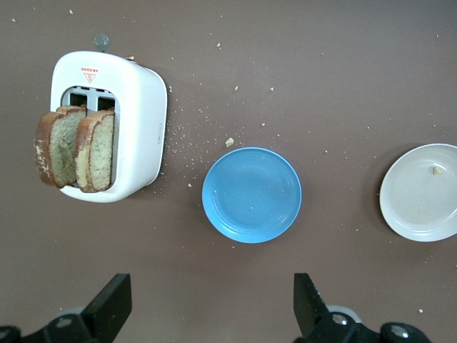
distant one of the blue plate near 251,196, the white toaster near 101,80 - the blue plate
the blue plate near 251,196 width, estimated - 19.7 centimeters
